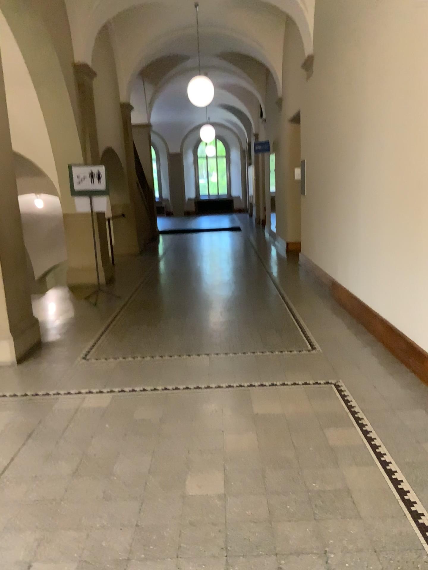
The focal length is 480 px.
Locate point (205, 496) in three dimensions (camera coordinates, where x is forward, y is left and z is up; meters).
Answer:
(2.29, 0.04, -1.05)

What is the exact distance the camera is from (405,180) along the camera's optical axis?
3.77m

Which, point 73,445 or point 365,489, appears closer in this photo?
point 365,489

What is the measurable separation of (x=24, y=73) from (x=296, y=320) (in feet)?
11.9

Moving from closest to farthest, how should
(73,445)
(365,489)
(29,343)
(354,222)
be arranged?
(365,489)
(73,445)
(29,343)
(354,222)

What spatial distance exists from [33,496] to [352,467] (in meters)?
1.61

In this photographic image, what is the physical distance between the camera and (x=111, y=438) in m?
2.85

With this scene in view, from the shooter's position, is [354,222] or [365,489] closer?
[365,489]

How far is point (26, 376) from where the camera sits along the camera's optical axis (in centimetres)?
392

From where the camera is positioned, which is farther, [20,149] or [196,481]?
[20,149]

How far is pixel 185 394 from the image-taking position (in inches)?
135

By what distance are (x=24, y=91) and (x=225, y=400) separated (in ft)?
11.4

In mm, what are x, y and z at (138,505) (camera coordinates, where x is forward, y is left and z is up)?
(2248, 354, -1073)

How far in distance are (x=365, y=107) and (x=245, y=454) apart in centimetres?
339

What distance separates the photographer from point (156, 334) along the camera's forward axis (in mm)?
4781

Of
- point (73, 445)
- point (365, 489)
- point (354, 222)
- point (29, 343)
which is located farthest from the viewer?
point (354, 222)

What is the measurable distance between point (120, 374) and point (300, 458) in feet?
5.92

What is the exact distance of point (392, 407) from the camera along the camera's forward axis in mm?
3055

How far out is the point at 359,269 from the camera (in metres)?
4.67

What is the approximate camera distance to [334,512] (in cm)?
214

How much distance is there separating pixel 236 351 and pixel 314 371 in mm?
785

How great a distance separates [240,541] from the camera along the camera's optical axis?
200 centimetres

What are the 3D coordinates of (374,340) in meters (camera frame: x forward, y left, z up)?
(4.33, -1.47, -0.56)
